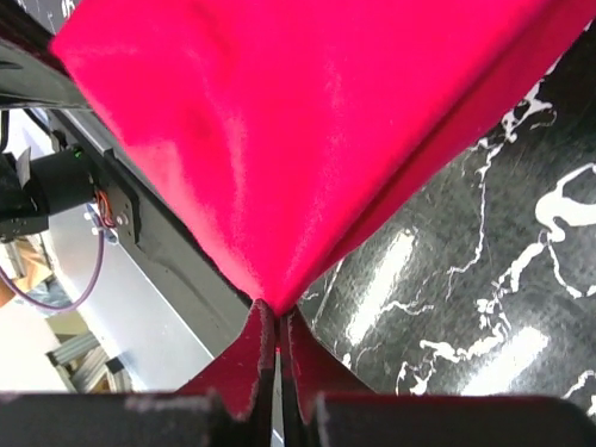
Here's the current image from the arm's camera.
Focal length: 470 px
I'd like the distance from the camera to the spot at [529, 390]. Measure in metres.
0.212 metres

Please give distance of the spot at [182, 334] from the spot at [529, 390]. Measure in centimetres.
40.0 centimetres

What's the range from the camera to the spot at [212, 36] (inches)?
7.2 inches

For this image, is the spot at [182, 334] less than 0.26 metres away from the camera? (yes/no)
no

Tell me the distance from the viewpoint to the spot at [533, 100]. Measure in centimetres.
16.7 centimetres

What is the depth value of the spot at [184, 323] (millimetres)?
511 millimetres

